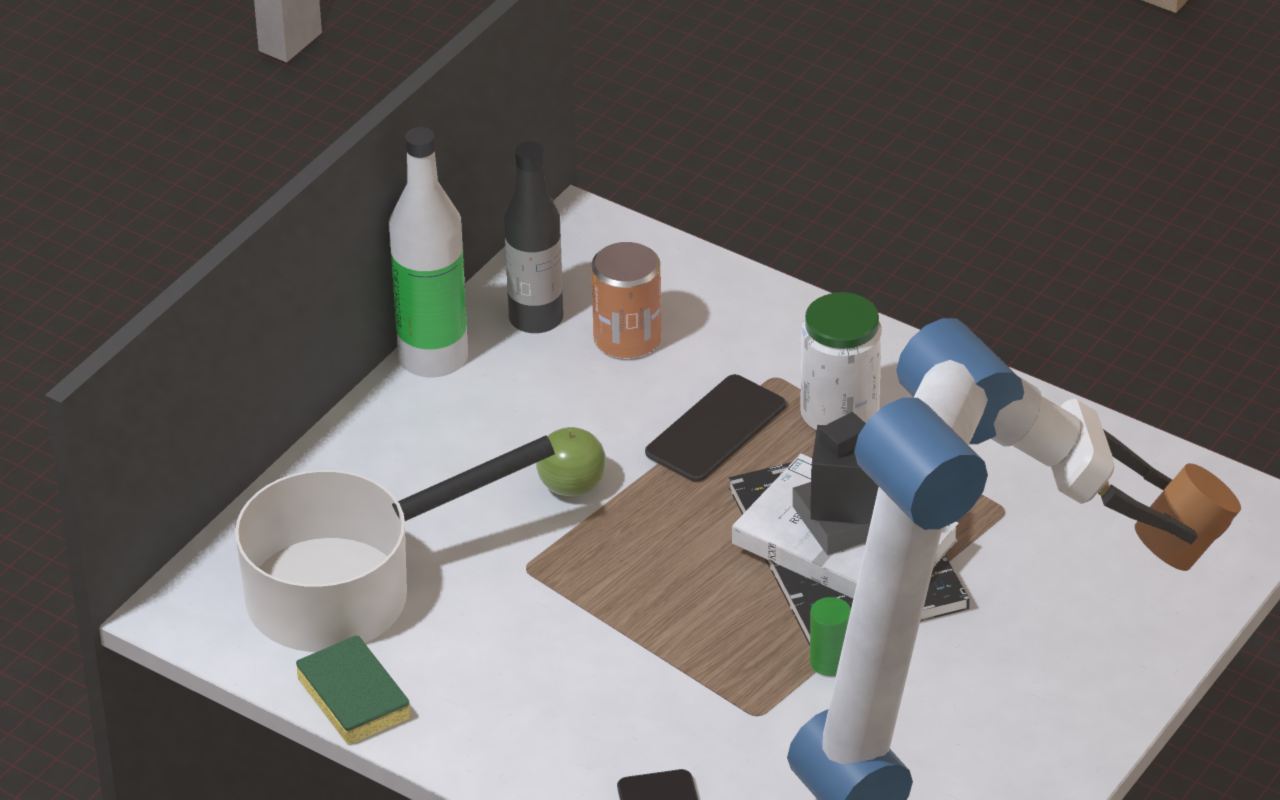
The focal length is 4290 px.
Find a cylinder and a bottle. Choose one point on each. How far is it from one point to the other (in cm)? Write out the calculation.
Cylinder: at (827, 634), depth ≈ 423.0 cm
Bottle: at (533, 247), depth ≈ 458.2 cm
Gap across the image ≈ 49.5 cm
Depth gap = 458.2 − 423.0 = 35.2 cm
Straight-line distance = √(gap across the image² + depth gap²) = √(49.5² + 35.2²) = 60.7 cm
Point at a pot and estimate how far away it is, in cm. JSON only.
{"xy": [341, 549], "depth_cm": 441.0}
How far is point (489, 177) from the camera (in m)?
4.685
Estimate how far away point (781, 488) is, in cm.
441.4
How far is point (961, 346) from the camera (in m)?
3.877
